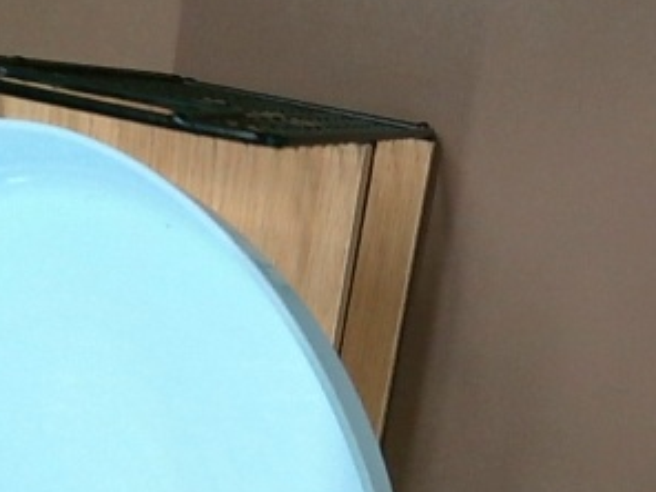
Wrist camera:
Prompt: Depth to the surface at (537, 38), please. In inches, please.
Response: 17.7 in

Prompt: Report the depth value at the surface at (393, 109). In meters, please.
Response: 0.478 m

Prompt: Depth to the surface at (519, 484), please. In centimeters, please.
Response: 49.1 cm

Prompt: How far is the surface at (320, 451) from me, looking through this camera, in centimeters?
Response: 16.1 cm

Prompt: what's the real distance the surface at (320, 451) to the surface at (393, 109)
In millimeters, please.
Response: 339 mm

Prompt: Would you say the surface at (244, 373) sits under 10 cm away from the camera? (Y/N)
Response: N

